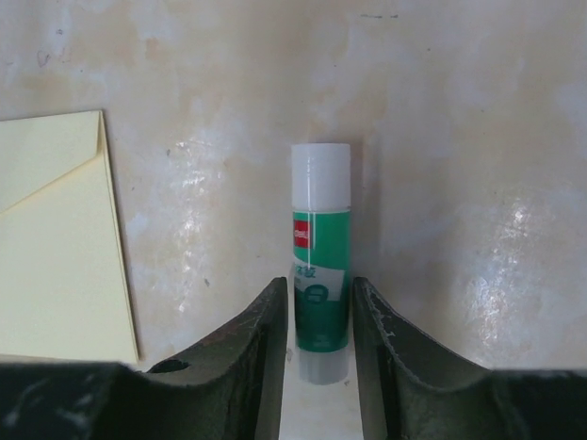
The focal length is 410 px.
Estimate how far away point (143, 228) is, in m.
0.170
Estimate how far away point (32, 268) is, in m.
0.186
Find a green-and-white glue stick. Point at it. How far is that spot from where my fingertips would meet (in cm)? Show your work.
Where the fingertips would meet: at (321, 285), depth ≈ 14.9 cm
Green-and-white glue stick: at (319, 160), depth ≈ 13.4 cm
Forward = object depth - fingertip depth = 13.4 - 14.9 = -1.5 cm
Right of the fingertips ≈ 0.0 cm
Down from the fingertips ≈ -4.3 cm
Straight-line distance = sqrt(forward^2 + right^2 + down^2) = sqrt((-1.5)^2 + 0.0^2 + (-4.3)^2) = 4.6 cm
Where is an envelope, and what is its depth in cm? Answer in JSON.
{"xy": [31, 299], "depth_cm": 19.0}
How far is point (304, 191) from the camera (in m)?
0.135
